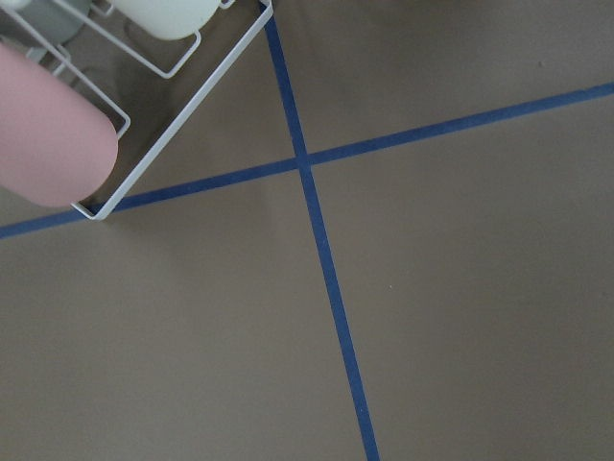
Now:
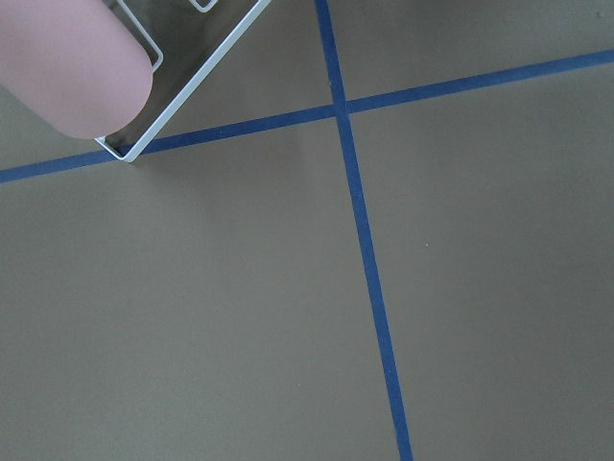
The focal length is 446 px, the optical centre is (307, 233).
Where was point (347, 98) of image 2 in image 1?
[309, 151]
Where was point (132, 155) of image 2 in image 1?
[103, 213]
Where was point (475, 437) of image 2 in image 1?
out of view
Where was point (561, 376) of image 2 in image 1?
[525, 408]
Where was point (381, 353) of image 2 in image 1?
[352, 395]
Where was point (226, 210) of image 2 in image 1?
[197, 263]
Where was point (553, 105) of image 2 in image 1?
[502, 150]
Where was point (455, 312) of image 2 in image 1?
[421, 351]
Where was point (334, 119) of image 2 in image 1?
[297, 171]
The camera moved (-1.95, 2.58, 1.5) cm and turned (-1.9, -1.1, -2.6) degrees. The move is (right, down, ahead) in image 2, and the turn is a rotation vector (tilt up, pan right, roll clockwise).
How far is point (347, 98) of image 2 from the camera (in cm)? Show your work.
Match in image 1: (309, 151)
Lens distortion: small
With the camera's turn undone = (309, 151) rotated by (1.9, 1.1, 2.6) degrees = (322, 136)
Disparity in y = 136 - 98 = 38 px
Pixels from centre = 136 - 233 = -97 px
Depth = (focal length * move down - pixels from centre * move ahead) / disparity = (446 * 2.58 - (-97) * 1.5) / 38 = (1150.68 - (-145.5)) / 38 = 1296.18 / 38 = 34.1 cm
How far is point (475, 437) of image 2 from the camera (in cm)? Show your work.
Match in image 1: out of view, so can't triangulate
Estimated depth: about 33.9 cm
